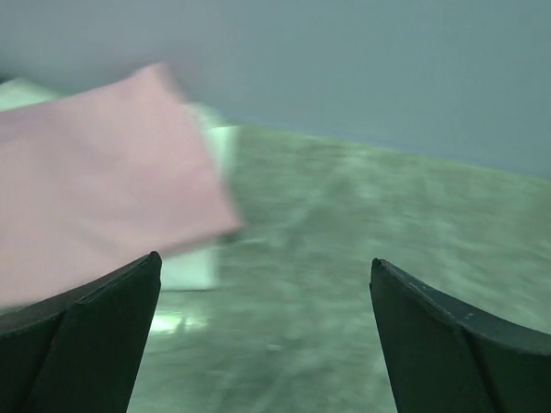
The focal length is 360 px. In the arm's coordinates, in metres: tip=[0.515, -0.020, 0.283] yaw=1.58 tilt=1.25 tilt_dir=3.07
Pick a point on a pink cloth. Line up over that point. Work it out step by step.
Pink cloth: at (100, 177)
Going straight down, the gripper lands at: (216, 322)
Error right in the image ≈ -0.134 m
Error up in the image ≈ 0.139 m
Image right, in the arm's axes = (cos(yaw), sin(yaw)) = (cos(1.58), sin(1.58)) = (-0.009, 1.000)
Image up, in the arm's axes = (-sin(yaw), cos(yaw)) = (-1.000, -0.009)
Move = error right × image right + error up × image up = -0.134 × (-0.009, 1.000) + 0.139 × (-1.000, -0.009) = (-0.138, -0.135) m
New position = tip + move = (0.515, -0.020) + (-0.138, -0.135) = (0.377, -0.155) m
Length of the move = √((-0.138)² + (-0.135)²) = 0.193 m
Already lined up (within 0.02 m)? 0.193 ≥ 0.02, so no
